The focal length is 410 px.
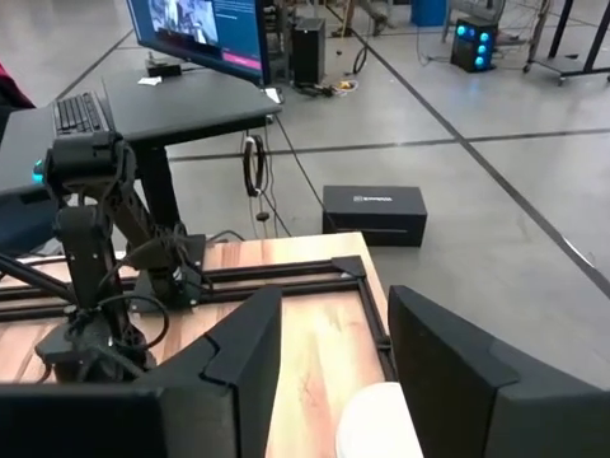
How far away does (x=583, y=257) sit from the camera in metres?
2.19

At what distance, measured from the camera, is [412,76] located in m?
4.46

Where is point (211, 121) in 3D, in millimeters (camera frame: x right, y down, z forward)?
(-255, -293, 1120)

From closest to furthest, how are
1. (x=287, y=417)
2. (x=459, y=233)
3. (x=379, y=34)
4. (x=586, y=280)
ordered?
(x=287, y=417) → (x=586, y=280) → (x=459, y=233) → (x=379, y=34)

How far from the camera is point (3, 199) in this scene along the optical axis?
982mm

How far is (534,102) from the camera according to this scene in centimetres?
387.3

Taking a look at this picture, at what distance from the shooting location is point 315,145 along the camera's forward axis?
10.548 ft

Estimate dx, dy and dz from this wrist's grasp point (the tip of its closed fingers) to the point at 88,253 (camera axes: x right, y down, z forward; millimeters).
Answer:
(-233, 7, 312)

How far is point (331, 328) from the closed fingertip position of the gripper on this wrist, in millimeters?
635

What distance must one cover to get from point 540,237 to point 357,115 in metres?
1.92

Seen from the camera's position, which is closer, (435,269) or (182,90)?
(182,90)

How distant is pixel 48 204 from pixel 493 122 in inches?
132.23

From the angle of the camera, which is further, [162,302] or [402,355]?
[162,302]

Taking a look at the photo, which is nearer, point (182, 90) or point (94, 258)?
point (94, 258)

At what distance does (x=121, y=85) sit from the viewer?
1.35 meters

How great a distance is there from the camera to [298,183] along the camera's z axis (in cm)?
277.2

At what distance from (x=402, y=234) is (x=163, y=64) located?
1404mm

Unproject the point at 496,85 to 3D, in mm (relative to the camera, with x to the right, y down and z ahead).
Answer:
(1949, -1459, 4227)

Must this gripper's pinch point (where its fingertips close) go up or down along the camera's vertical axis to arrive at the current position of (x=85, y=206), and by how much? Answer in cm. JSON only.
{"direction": "up", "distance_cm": 4.2}

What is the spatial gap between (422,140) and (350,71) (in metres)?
1.72

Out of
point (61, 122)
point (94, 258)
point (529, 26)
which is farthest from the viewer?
point (529, 26)

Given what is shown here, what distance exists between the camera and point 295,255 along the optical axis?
0.88 metres

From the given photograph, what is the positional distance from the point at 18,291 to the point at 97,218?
499 mm

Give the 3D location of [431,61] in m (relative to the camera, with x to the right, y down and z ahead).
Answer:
(1.499, -1.984, 4.912)

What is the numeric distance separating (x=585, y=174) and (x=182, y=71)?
9.007ft

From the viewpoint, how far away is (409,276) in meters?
2.08

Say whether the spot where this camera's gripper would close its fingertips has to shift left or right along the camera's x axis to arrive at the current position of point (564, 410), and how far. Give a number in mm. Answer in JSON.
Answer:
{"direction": "right", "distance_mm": 21}
